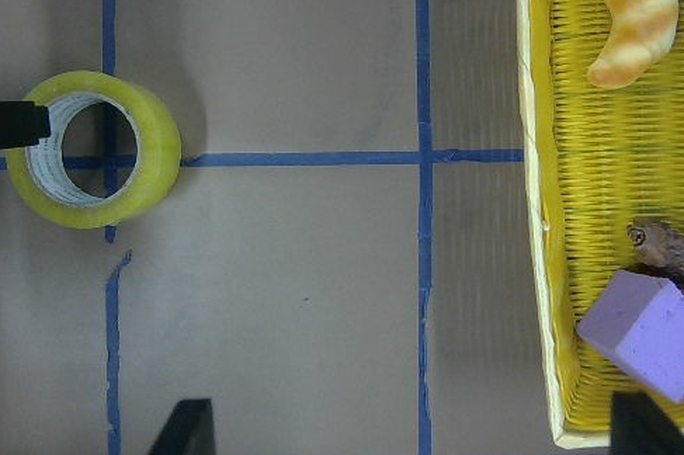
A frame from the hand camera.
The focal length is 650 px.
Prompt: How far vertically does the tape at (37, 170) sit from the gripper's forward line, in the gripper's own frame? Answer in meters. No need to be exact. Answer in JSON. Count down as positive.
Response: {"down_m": -0.03}

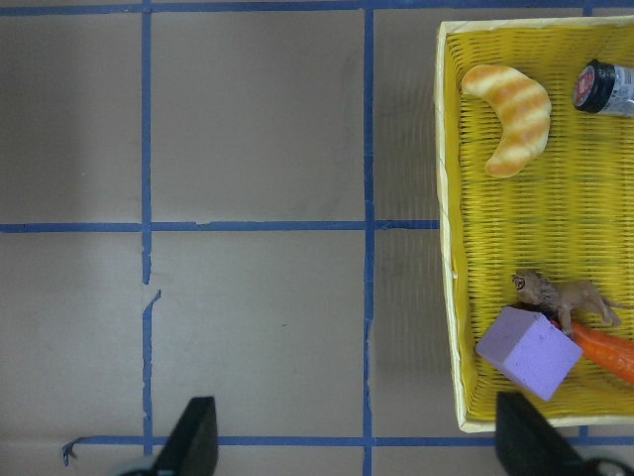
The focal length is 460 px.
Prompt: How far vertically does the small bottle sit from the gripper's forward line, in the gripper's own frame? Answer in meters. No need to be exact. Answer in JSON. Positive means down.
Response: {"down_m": -0.17}

